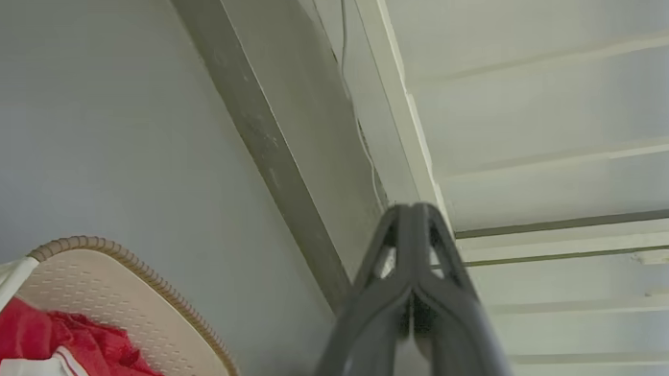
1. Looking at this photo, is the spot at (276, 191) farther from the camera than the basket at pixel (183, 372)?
Yep.
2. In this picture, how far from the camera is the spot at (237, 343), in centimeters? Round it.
Depth: 70 cm.
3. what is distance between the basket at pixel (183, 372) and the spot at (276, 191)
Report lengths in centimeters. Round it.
Around 37 cm.
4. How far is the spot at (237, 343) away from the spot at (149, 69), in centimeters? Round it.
40 cm or so.
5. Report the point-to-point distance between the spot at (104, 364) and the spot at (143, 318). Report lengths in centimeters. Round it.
That's roughly 5 cm.
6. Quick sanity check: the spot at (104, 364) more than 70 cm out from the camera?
Nope.
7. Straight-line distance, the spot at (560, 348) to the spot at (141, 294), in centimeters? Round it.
It's about 100 cm.
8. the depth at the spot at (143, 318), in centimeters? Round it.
46 cm, roughly.
